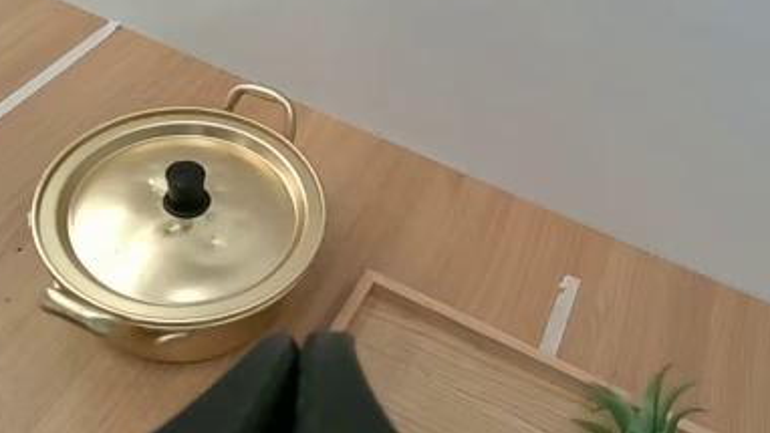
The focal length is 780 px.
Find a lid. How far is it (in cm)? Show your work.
Location: (180, 216)
Edge pixels: (41, 254), (317, 180)
Size in pixels = √((317 − 41)² + (254 − 180)²) = 286 px
True size ≈ 16.7 cm
Distance = focal length × true size ÷ size in pixels = 780 × 16.7 ÷ 286 = 45.5 cm
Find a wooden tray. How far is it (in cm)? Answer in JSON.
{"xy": [480, 405], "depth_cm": 47.7}
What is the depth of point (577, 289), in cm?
56.7
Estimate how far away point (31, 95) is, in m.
0.62
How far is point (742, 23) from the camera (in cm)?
47.1
